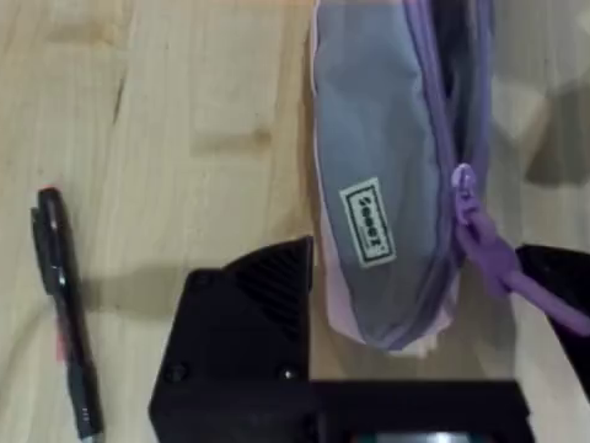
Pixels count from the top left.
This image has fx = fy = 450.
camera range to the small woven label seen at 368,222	8.2 inches
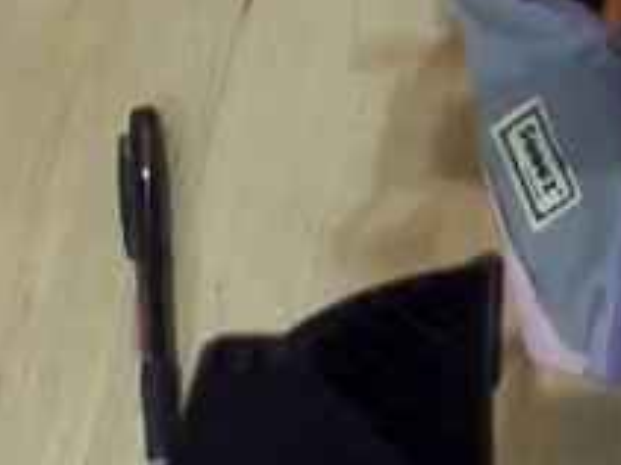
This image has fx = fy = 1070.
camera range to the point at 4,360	16.1 inches
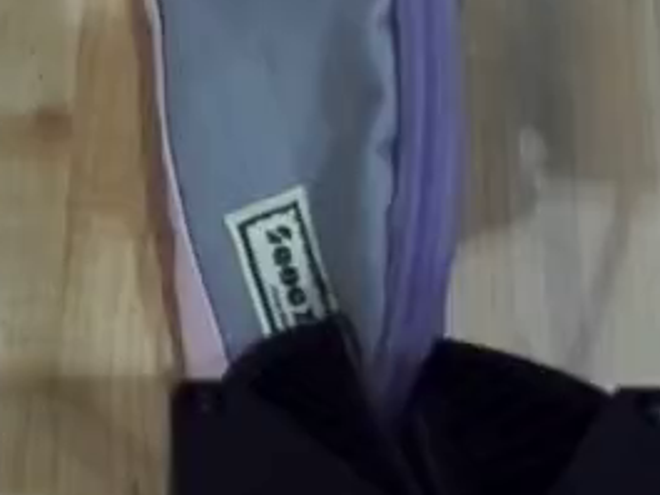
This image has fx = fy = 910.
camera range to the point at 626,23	13.2 inches
